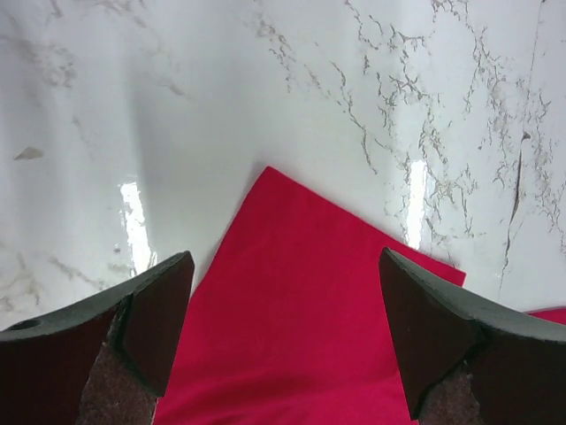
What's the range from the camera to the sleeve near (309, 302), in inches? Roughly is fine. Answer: 9 inches.
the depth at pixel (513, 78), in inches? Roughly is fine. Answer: 9 inches.
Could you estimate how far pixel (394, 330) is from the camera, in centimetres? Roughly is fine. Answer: 13 centimetres.
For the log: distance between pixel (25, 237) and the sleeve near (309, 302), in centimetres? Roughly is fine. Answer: 16 centimetres.
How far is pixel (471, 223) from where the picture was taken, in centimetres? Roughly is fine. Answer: 24 centimetres.
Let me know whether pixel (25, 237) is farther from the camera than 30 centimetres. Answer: Nope.
